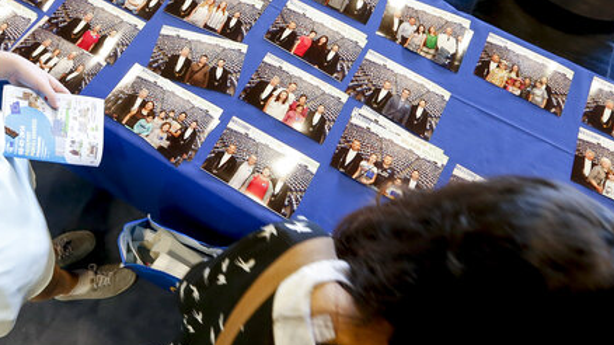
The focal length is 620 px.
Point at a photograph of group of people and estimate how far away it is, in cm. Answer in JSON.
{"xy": [261, 167], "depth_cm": 112.1}
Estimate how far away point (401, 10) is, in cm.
134.2
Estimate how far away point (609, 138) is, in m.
1.191
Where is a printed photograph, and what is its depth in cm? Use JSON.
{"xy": [386, 156], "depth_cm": 114.3}
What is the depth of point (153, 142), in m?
1.146
